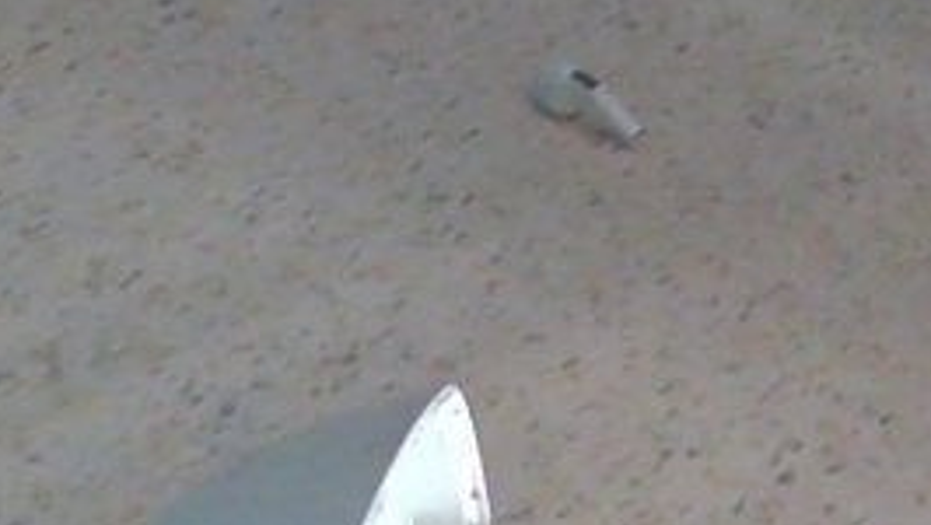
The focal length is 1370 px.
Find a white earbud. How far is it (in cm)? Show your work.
Location: (568, 92)
Endpoints: (533, 80), (638, 119)
Span in pixels = sqrt((638 - 533)**2 + (119 - 80)**2) = 112 px
Real span ~ 3.1 cm
Distance = focal length * real span / span in pixels = 1370 * 3.1 / 112 = 37.9 cm
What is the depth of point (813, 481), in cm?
29.6
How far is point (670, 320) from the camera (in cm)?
32.2
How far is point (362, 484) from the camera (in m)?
0.069
